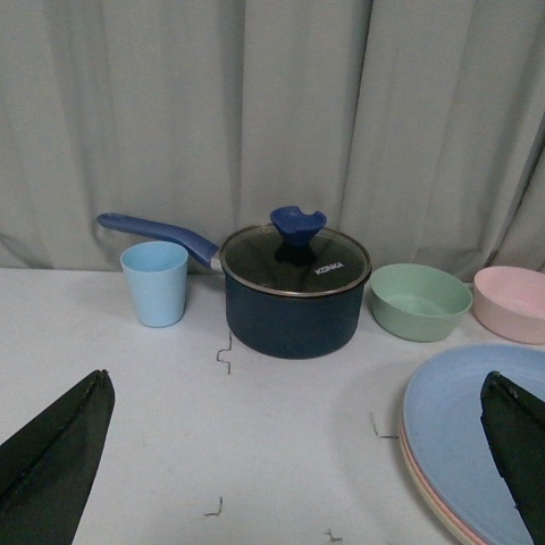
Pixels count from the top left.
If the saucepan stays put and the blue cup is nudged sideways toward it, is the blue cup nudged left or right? right
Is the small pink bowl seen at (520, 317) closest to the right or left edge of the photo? right
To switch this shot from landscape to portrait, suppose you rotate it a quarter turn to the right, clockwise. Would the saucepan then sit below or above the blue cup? below
